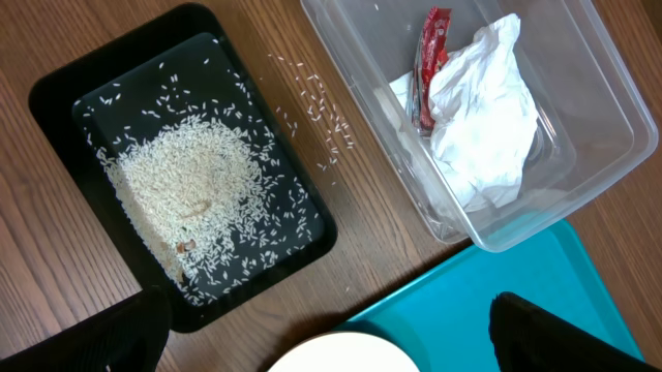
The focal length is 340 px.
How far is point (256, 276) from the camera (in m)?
0.35
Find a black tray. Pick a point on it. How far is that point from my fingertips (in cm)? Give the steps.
Where the fingertips would meet: pixel (329, 306), depth ≈ 9.5 cm
Black tray: pixel (182, 39), depth ≈ 34.1 cm
Forward = object depth − fingertip depth = 34.1 − 9.5 = 24.6 cm
Right of the fingertips ≈ -15.3 cm
Down from the fingertips ≈ -18.5 cm
Distance = √(forward² + right² + down²) = √(24.6² + (-15.3)² + (-18.5)²) = 34.4 cm
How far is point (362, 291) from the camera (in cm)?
36.5
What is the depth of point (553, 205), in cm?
28.3
